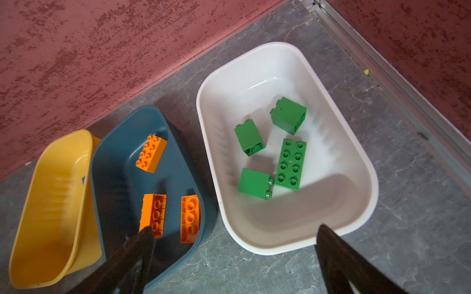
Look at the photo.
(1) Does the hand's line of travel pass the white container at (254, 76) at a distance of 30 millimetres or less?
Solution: No
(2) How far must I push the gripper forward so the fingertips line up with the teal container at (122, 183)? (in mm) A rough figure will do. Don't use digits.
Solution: One hundred ninety-three millimetres
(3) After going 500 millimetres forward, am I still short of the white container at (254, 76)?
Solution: No
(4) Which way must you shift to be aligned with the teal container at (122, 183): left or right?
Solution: Left
